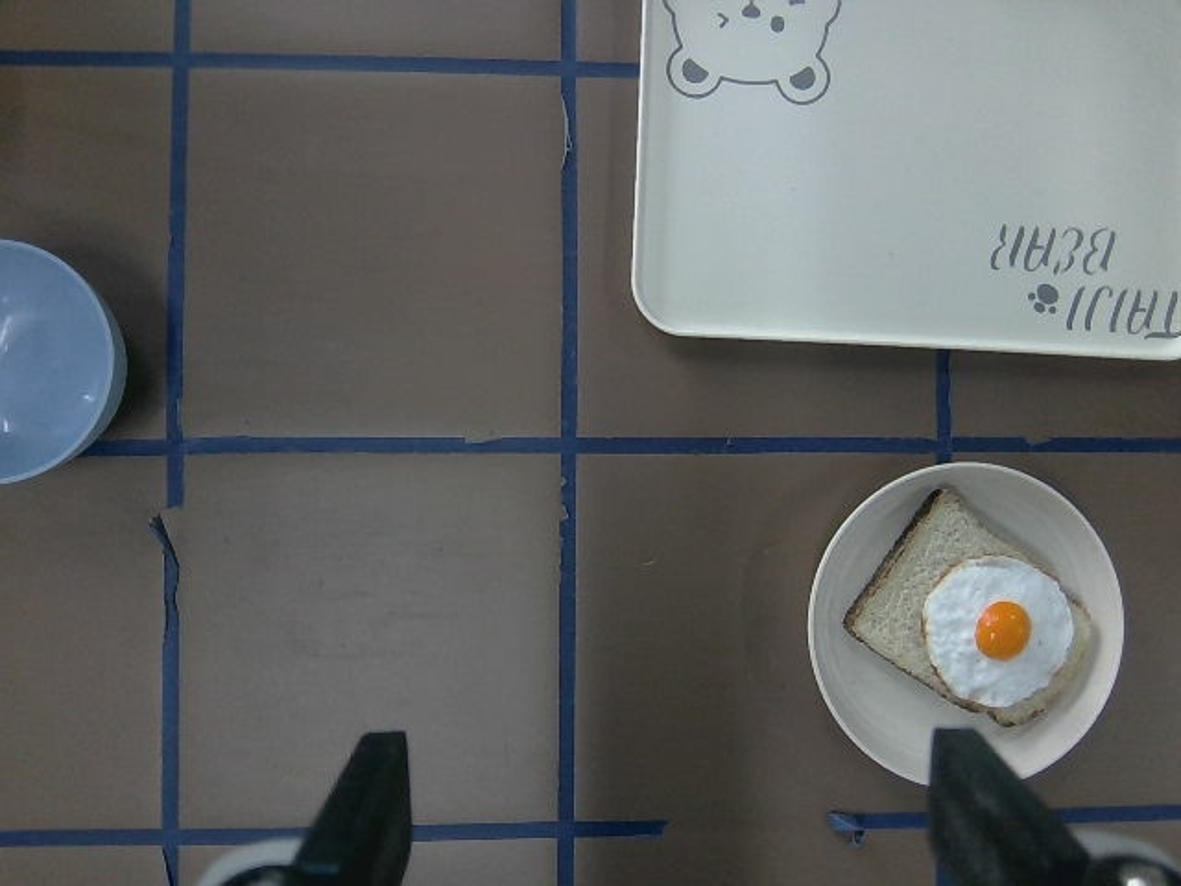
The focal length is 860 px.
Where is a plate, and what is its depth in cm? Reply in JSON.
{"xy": [882, 709], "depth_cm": 53.0}
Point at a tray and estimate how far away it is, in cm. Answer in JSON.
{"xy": [925, 174], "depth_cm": 54.8}
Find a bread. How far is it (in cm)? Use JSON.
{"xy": [945, 534], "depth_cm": 52.4}
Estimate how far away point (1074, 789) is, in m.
0.546
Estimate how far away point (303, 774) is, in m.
0.520
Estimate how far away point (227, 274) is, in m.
0.526
